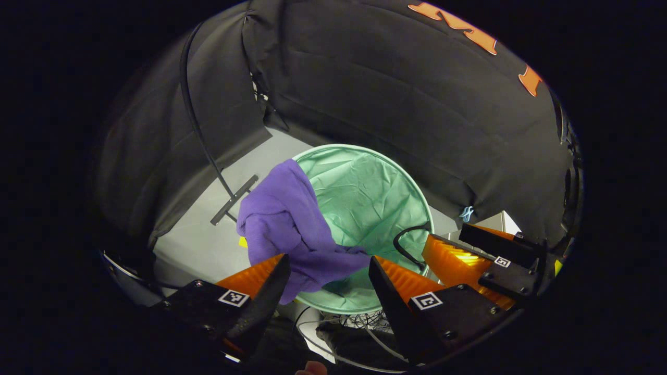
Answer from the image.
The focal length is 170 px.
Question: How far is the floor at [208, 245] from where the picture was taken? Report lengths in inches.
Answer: 21

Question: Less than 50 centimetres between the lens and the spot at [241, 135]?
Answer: No

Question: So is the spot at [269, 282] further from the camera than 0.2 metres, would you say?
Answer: No

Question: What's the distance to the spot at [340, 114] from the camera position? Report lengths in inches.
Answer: 29

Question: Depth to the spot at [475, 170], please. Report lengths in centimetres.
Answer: 63

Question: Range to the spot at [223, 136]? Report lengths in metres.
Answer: 0.63

